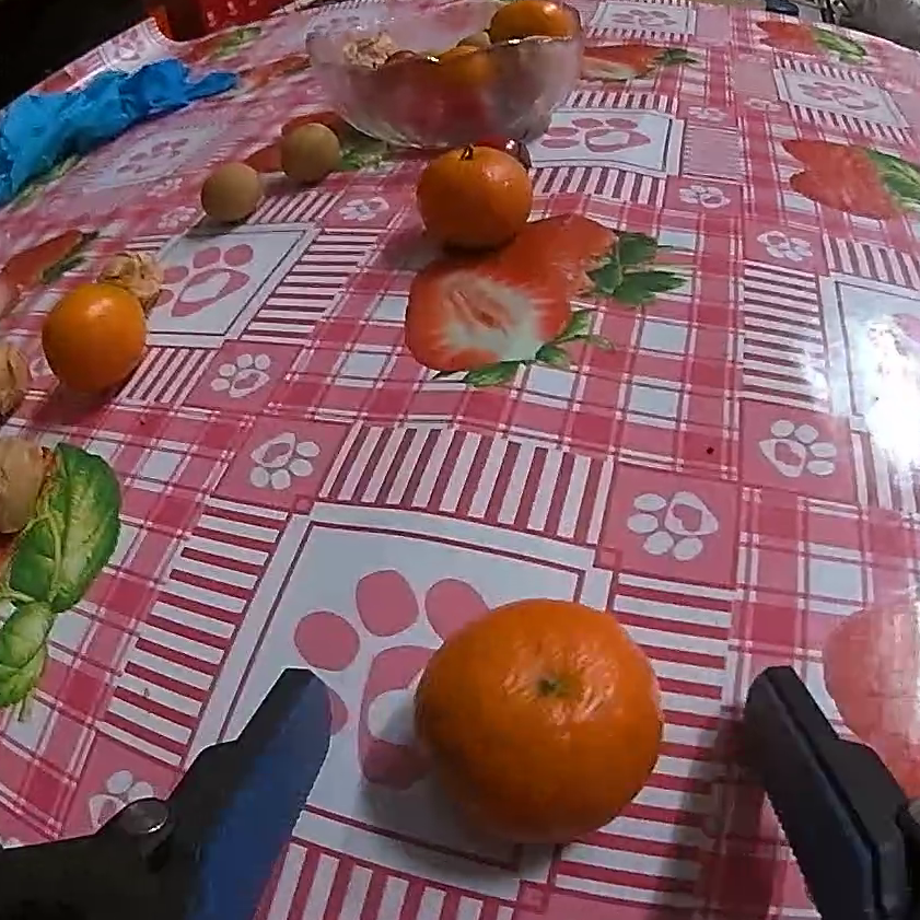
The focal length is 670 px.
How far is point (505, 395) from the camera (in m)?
0.172
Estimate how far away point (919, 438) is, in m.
0.159
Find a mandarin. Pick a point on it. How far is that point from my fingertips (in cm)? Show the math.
Where the fingertips would meet: at (540, 691), depth ≈ 12.9 cm
Mandarin: at (539, 719), depth ≈ 9.0 cm
Ahead = object depth − fingertip depth = 9.0 − 12.9 = -3.9 cm
Right of the fingertips ≈ 0.0 cm
Down from the fingertips ≈ -0.7 cm
Total distance = √(ahead² + right² + down²) = √((-3.9)² + 0.0² + (-0.7)²) = 4.0 cm
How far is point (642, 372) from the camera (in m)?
0.176
